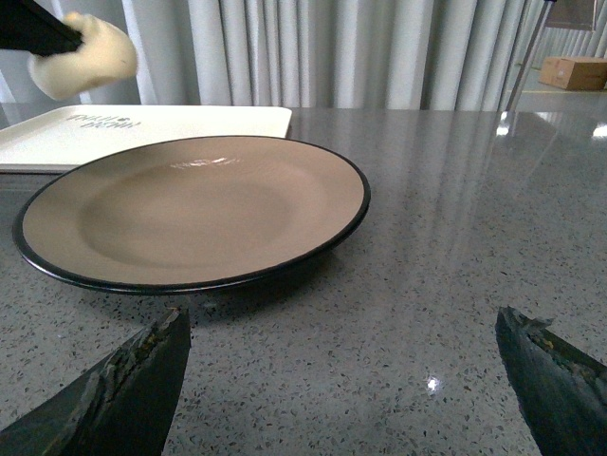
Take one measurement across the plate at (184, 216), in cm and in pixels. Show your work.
Actual span ≈ 20.6 cm
Opposite edges: (14, 238), (369, 191)
Span in pixels = √((369 − 14)² + (238 − 191)²) = 358 px
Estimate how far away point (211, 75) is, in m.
0.641
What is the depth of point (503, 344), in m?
0.098
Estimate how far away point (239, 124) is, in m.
0.569
